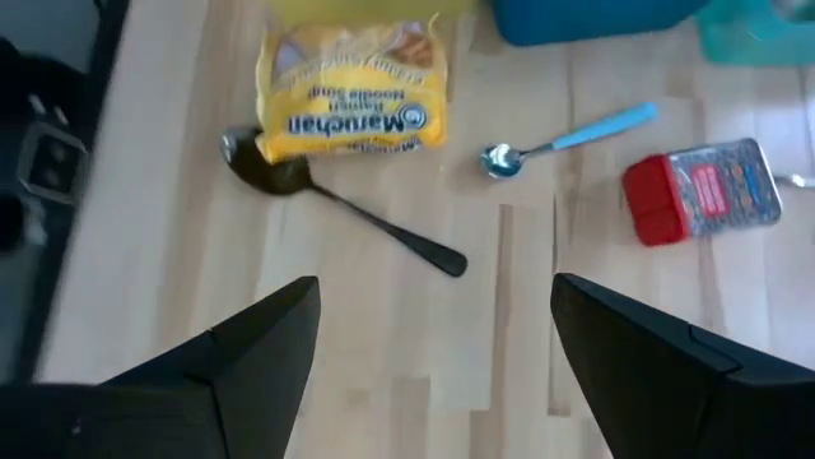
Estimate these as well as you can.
* **the snack bag size along longest axis:** 5.3 inches
* **distance from camera to the snack bag:** 11.5 inches
* **true width of the snack bag:** 3.6 inches
